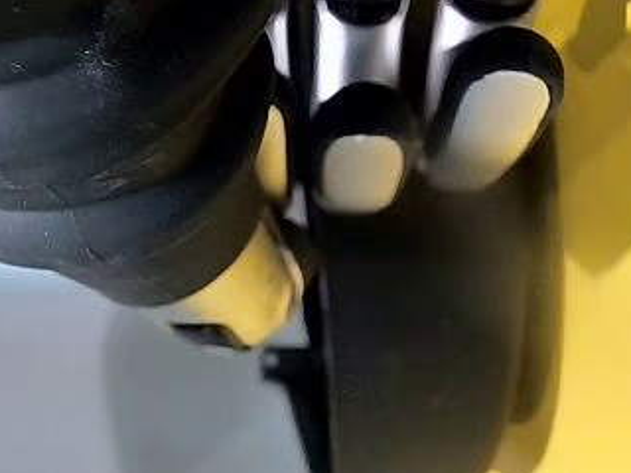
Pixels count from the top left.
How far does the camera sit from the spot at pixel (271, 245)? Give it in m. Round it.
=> Approximately 0.12 m.
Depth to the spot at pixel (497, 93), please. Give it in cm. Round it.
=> About 11 cm from the camera.
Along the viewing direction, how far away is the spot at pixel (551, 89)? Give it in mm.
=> About 114 mm.
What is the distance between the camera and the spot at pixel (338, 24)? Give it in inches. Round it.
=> The spot at pixel (338, 24) sits about 5 in away.
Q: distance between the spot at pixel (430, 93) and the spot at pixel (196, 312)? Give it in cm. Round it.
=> Best guess: 6 cm.
